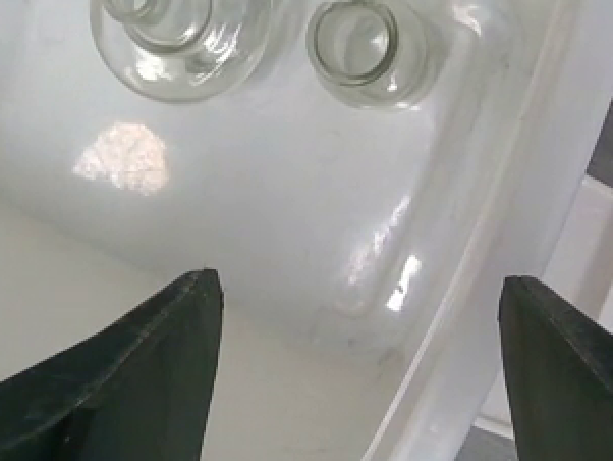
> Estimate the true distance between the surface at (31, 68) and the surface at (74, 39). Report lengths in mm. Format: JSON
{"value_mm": 27}
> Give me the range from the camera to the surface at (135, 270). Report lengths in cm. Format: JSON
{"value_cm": 40.2}
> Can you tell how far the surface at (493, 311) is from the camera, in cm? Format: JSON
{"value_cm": 18.6}
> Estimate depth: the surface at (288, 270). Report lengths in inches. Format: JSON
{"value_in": 15.1}
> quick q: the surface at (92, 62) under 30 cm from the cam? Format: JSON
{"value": false}
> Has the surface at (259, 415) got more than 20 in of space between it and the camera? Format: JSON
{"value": false}
